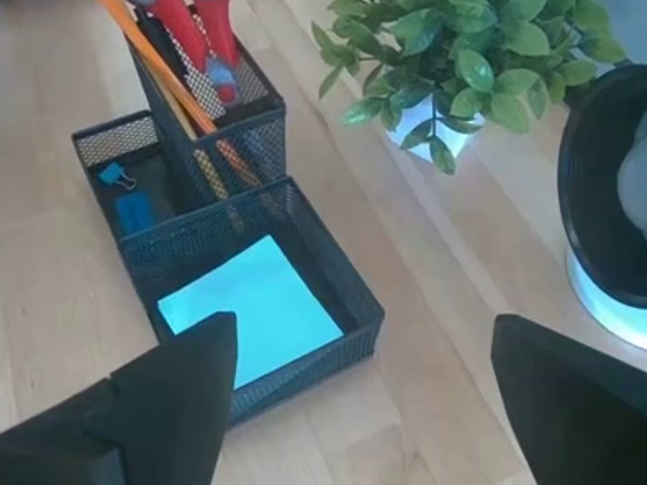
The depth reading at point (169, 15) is 0.252 m.
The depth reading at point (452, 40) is 0.289 m.
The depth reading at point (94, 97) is 0.409 m.
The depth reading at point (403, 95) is 0.311 m.
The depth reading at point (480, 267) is 0.338 m.
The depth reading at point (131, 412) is 0.065 m.
